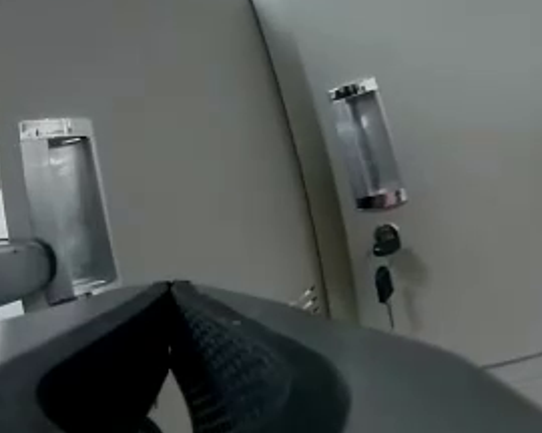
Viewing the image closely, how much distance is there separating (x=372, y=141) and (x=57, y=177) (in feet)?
0.79

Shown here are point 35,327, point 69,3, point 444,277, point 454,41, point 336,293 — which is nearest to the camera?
point 35,327

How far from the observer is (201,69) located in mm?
195

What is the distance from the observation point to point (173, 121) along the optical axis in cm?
17.3

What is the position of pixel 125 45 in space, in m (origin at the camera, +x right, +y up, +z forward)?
(-0.085, 0.102, 0.147)

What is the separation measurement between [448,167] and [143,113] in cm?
24.0

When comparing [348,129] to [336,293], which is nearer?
[348,129]

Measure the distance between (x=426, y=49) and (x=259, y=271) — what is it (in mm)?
224

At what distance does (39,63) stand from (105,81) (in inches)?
1.59

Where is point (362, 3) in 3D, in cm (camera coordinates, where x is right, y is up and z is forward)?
(9.4, 18.3, 23.5)

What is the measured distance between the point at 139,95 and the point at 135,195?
60 mm

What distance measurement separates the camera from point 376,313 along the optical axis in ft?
0.98

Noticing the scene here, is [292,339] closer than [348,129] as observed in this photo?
Yes

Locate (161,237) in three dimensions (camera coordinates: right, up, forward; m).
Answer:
(-0.060, -0.014, 0.167)

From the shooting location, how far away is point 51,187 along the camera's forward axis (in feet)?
0.41

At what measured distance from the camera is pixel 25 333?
0.06m

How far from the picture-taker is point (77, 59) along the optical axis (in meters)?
0.13

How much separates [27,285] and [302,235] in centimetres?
23.0

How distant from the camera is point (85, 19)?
13.1 centimetres

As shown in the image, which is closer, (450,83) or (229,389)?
(229,389)

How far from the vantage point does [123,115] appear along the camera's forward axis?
0.15 metres

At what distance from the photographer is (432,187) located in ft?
0.84

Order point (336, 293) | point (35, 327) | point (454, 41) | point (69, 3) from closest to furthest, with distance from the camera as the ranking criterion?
point (35, 327) < point (69, 3) < point (454, 41) < point (336, 293)
